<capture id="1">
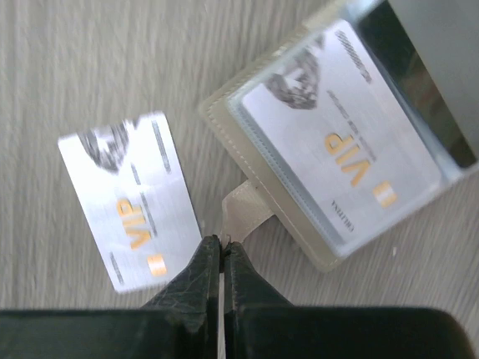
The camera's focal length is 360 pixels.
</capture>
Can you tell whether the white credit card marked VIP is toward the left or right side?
right

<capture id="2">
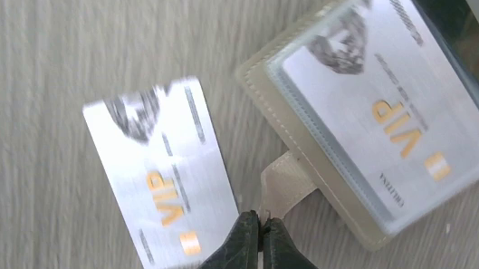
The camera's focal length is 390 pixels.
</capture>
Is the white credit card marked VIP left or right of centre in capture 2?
right

